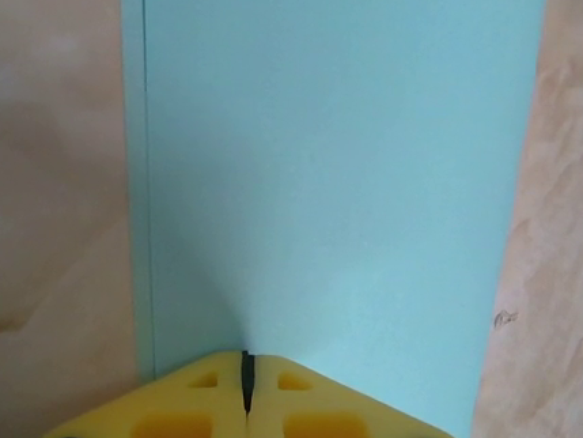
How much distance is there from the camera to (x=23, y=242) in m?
0.06

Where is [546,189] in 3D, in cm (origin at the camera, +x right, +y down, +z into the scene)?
(7.2, -0.8, 15.7)

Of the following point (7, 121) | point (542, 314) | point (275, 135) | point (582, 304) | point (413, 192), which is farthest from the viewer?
point (582, 304)

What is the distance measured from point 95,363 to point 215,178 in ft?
0.11

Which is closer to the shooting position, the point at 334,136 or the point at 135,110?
the point at 135,110

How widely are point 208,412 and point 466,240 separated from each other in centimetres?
8.6

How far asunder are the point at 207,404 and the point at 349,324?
0.156 ft

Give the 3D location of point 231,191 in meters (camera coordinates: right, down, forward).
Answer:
(-0.009, -0.004, 0.083)

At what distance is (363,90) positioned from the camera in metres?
0.10

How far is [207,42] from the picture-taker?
7.2 cm

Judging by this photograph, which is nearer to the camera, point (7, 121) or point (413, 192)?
point (7, 121)

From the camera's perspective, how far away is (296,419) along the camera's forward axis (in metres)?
0.07

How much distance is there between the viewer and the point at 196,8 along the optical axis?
0.07m

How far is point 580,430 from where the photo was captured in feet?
0.84

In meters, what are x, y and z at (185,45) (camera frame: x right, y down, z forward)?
(-0.014, -0.024, 0.070)

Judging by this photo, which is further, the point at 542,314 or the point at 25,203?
the point at 542,314

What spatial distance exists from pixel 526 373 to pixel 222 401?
0.15 meters

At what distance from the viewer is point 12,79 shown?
0.189ft

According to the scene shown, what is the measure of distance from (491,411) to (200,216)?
13.9 cm

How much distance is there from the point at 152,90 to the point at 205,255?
0.03m

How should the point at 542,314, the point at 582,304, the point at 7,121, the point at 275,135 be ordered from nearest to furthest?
the point at 7,121 < the point at 275,135 < the point at 542,314 < the point at 582,304

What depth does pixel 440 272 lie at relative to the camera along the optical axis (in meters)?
0.13

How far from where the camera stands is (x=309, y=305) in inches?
4.09
